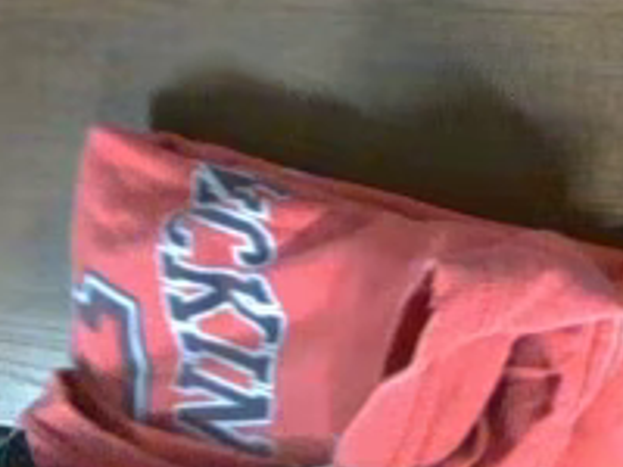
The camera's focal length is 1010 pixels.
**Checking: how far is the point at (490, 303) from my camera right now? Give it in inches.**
It's about 9.6 in away.

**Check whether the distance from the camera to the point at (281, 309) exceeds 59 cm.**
No

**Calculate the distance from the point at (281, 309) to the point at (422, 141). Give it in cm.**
They're about 7.8 cm apart.

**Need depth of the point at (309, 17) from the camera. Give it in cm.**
Looks like 36.4 cm.

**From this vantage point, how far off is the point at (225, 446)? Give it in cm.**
Looks like 33.5 cm.

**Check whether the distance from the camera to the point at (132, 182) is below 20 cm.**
No

